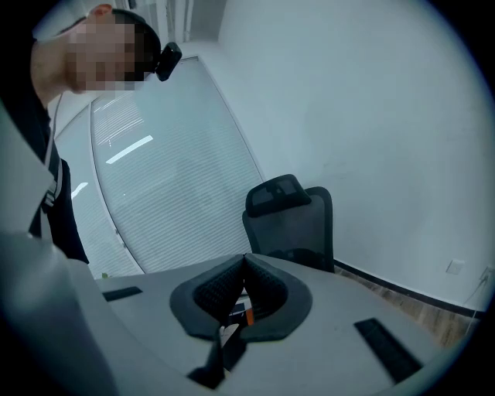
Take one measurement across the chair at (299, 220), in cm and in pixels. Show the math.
True span ~ 46.8 cm
Opposite edges: (245, 207), (332, 228)
Span in the image = sqrt((332 - 245)**2 + (228 - 207)**2) = 89 px
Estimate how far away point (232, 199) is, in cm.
78.8
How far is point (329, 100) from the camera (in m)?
0.426
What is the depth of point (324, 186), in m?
0.722
